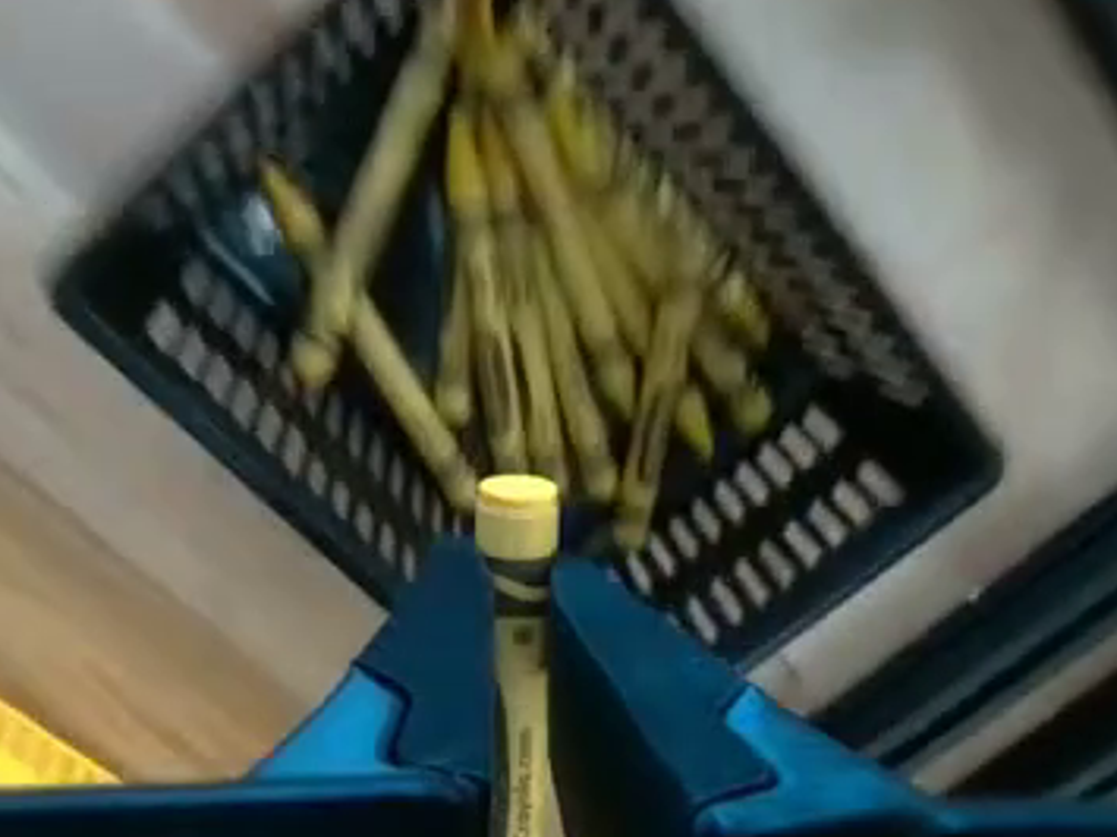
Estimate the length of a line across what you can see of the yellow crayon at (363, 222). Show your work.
True size ≈ 7.9 cm
Opposite edges: (301, 378), (449, 10)
Apparent size = √((449 - 301)² + (378 - 10)²) = 397 px
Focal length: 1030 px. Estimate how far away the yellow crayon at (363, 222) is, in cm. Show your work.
Distance = focal length · true size / apparent size = 1030 · 7.9 / 397 = 20.5 cm
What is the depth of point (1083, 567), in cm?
26.6
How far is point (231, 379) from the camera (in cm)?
19.9
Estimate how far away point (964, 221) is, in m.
0.24
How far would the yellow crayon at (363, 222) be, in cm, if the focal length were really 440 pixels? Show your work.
Distance = focal length · true size / apparent size = 440 · 7.9 / 397 = 8.8 cm
